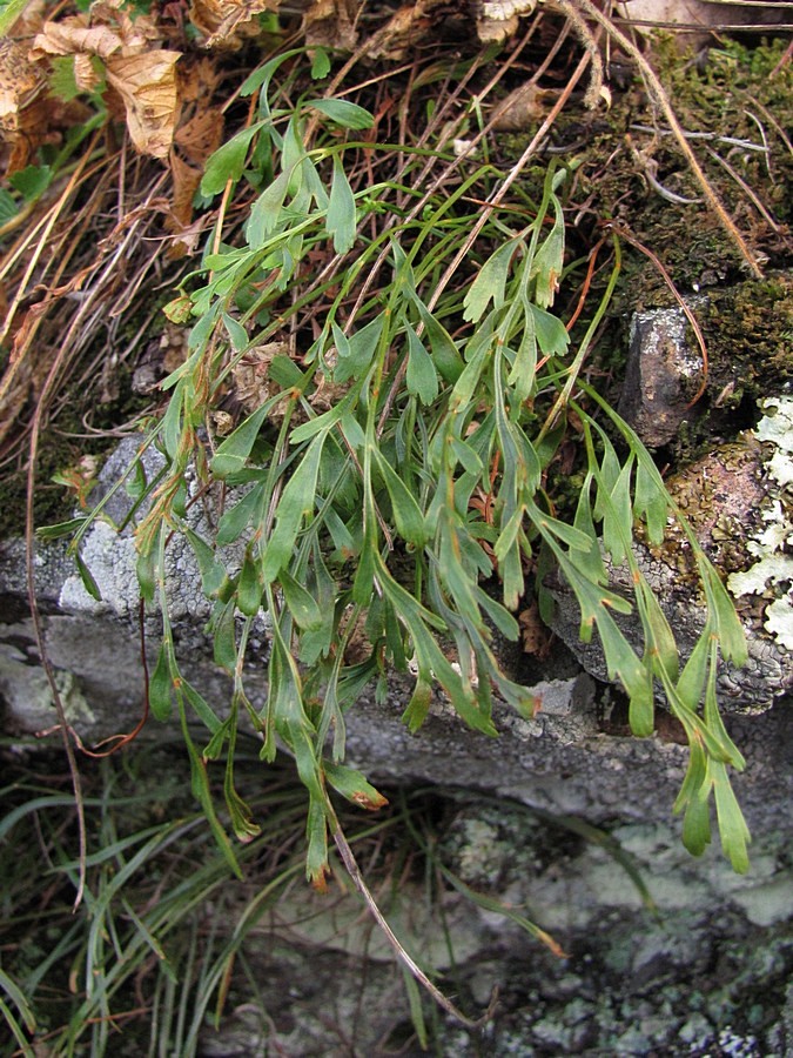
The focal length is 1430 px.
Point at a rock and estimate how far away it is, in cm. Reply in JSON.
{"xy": [659, 375], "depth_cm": 25.0}
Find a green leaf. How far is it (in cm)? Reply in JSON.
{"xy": [206, 797], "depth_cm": 24.1}
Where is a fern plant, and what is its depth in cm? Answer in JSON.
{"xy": [403, 464], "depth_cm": 23.4}
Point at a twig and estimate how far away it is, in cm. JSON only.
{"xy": [396, 943], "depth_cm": 22.9}
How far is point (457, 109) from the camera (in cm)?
28.1
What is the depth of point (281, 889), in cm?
31.6
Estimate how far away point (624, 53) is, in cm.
28.2
